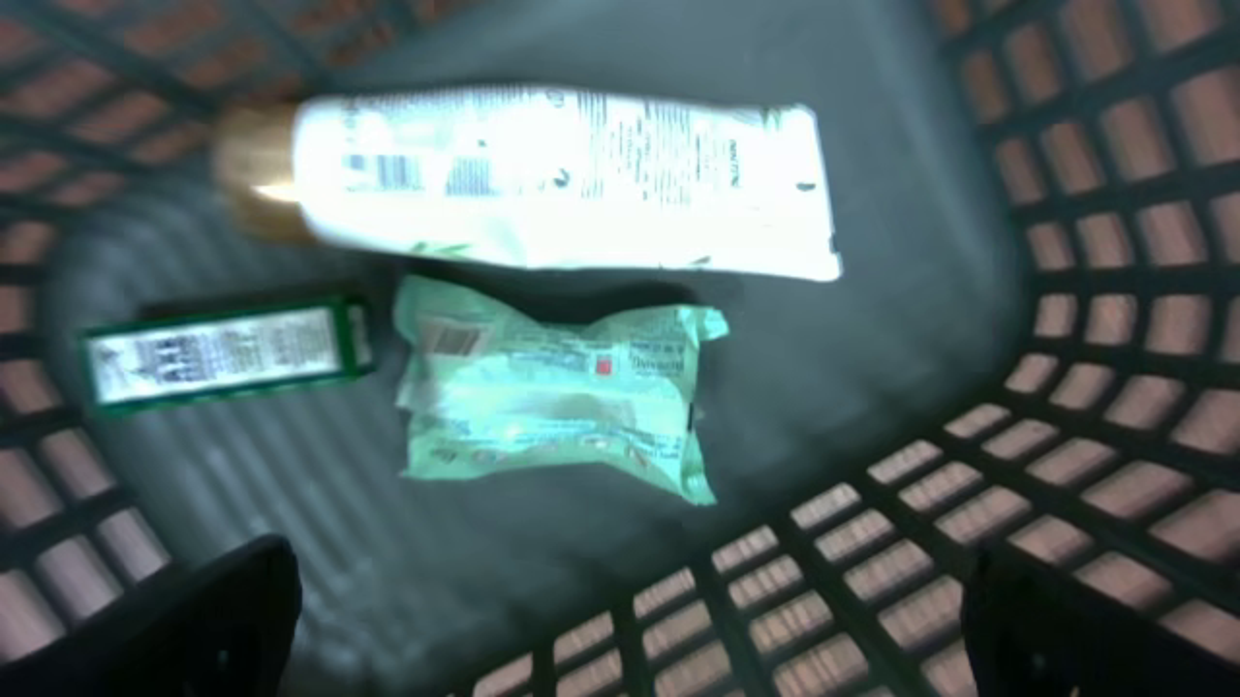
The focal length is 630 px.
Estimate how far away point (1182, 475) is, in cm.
17.4
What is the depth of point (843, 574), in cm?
20.6
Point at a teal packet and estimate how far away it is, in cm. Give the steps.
Location: (527, 393)
Opposite edges: (403, 376), (690, 403)
Size in pixels = sqrt((690 - 403)**2 + (403 - 376)**2) = 288 px
True size ~ 10.6 cm
Depth = focal length * true size / size in pixels = 630 * 10.6 / 288 = 23.2 cm
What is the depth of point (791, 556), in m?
0.226
